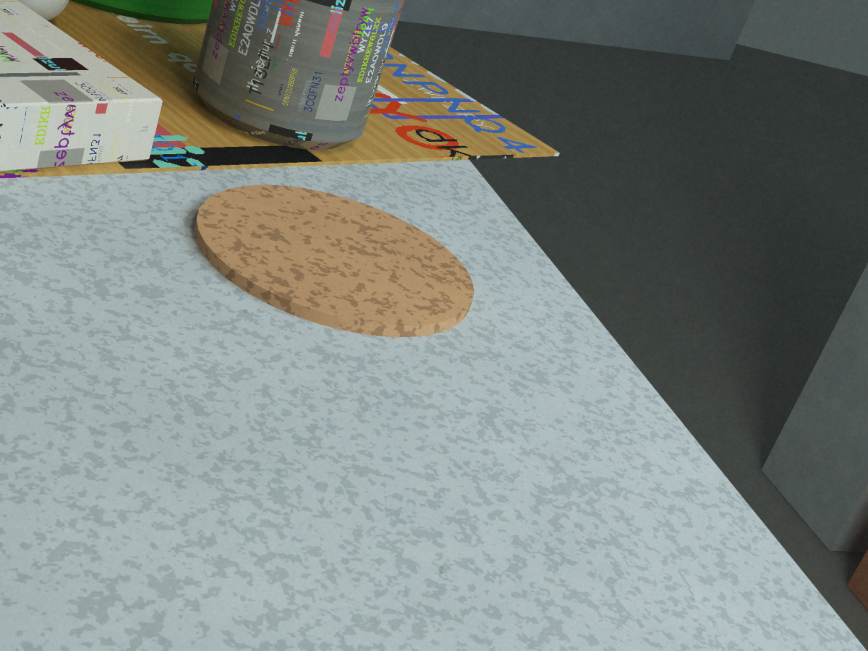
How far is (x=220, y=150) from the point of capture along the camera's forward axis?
1.587 feet

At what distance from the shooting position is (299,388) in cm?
35.8

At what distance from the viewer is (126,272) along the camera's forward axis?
38.4 centimetres

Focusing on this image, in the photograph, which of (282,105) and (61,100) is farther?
(282,105)

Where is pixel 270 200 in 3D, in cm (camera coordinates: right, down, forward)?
(-5.6, -4.3, 45.3)

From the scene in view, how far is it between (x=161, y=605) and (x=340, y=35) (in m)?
0.27

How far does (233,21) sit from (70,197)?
111 millimetres

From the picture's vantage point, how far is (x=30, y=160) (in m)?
0.42

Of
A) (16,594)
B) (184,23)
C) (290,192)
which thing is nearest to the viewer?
(16,594)

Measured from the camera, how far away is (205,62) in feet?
1.66

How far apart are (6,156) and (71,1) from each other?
0.19m

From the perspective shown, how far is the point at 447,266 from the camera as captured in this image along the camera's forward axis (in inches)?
17.73

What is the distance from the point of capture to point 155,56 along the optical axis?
0.55 m

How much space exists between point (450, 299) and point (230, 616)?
0.18m

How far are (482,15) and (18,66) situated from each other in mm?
4464

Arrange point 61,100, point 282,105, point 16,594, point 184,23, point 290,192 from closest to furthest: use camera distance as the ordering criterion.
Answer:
point 16,594
point 61,100
point 290,192
point 282,105
point 184,23

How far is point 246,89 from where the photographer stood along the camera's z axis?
494 mm

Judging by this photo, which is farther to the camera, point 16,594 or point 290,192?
point 290,192

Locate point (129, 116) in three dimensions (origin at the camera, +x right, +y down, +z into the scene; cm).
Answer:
(-10.1, -6.9, 43.8)

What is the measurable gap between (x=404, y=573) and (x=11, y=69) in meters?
0.23

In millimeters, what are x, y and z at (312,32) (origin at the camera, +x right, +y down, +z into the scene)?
(-44, -106, 482)

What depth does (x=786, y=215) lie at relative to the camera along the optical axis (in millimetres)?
3969
